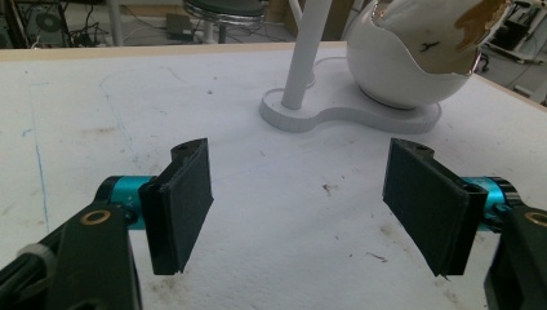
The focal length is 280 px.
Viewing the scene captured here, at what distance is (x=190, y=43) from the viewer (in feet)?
6.37

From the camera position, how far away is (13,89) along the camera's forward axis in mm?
232

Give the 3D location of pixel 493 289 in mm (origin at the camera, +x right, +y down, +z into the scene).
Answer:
(55, 34, 69)

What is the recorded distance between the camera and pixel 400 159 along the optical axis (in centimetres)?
10.4

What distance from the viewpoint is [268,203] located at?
0.20 meters

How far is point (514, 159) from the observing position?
0.32 meters

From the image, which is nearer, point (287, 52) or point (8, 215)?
point (8, 215)

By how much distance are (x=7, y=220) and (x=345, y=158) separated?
23.4 centimetres

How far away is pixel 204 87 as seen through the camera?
0.982 feet

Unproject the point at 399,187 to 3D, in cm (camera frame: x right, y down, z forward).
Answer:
(4.7, 1.2, 10.4)

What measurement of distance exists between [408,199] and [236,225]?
110 millimetres

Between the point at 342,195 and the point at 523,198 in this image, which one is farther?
the point at 523,198

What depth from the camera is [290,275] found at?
158 millimetres

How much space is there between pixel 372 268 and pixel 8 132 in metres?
0.26

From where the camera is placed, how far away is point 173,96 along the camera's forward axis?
10.77 inches

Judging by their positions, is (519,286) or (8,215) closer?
(519,286)

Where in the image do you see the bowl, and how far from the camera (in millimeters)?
(410, 61), 261 millimeters

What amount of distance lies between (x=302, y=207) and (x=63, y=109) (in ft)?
0.68
